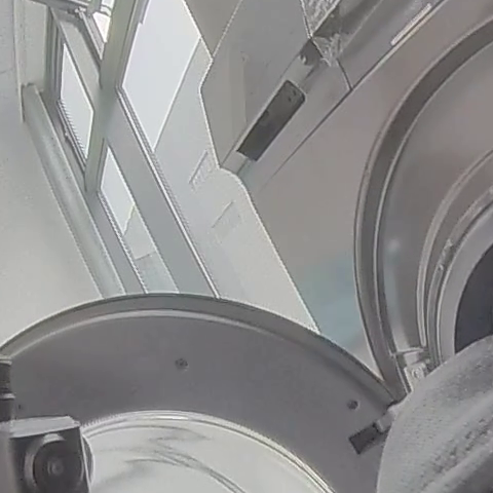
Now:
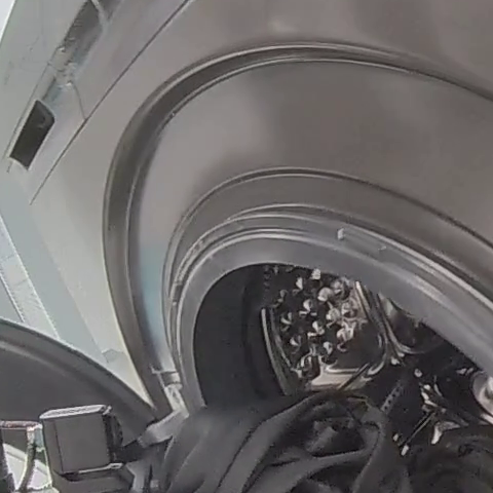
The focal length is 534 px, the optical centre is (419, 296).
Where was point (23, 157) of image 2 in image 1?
[252, 150]
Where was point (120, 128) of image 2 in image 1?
[396, 90]
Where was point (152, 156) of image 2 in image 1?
[432, 114]
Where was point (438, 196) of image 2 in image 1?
out of view
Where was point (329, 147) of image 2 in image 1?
out of view
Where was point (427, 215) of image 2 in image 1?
out of view
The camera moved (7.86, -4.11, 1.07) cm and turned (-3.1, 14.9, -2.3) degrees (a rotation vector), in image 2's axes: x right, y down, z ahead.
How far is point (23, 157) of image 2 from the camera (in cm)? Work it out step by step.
In image 1: (252, 150)
Lens distortion: too large to triangulate
Estimated depth ≈ 35.5 cm
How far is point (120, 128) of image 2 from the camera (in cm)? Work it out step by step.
In image 1: (396, 90)
Lens distortion: too large to triangulate
Estimated depth ≈ 25.2 cm
